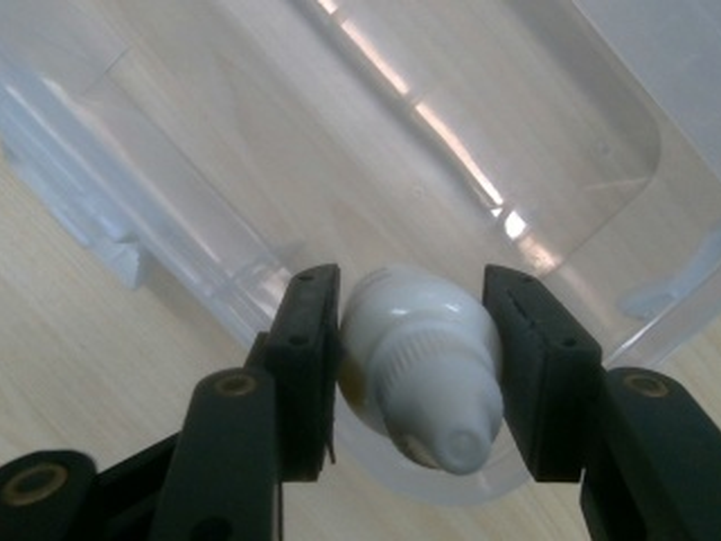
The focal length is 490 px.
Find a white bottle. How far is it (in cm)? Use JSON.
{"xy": [420, 332], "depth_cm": 8.1}
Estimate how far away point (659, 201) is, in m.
0.237
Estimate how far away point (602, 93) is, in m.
0.231
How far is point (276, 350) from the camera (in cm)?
7.5
